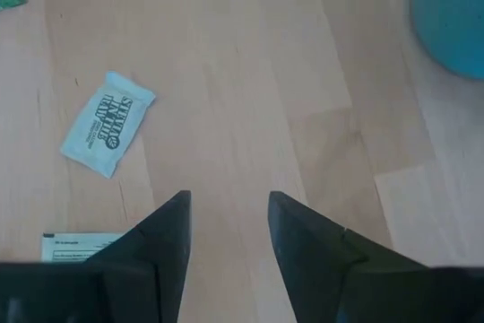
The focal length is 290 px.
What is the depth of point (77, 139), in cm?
17.2
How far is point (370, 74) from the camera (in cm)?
19.8
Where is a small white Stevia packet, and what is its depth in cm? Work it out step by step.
Location: (107, 124)
Opposite edges: (85, 164), (130, 80)
Size in the image = √((130 − 85)² + (164 − 80)²) = 95 px
True size ≈ 5.8 cm
Distance = focal length × true size / size in the image = 290 × 5.8 / 95 = 17.7 cm
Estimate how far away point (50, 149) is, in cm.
17.2
